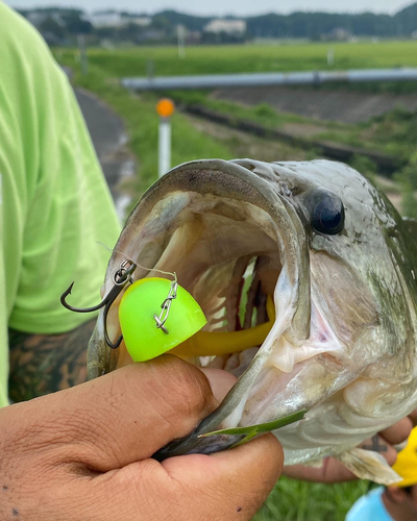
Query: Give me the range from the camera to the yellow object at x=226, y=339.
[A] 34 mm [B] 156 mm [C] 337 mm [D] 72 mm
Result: [C]
